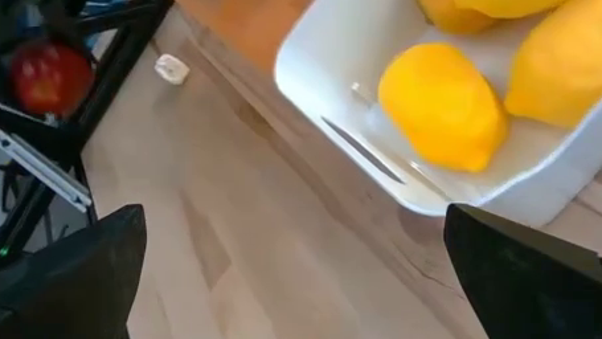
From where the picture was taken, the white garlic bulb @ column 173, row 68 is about 442 millimeters away.
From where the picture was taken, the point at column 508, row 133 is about 207 millimeters away.
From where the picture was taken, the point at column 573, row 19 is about 170 millimeters away.
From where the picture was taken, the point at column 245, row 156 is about 352 millimeters away.
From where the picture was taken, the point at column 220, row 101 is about 398 millimeters away.
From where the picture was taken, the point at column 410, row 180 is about 205 millimeters away.
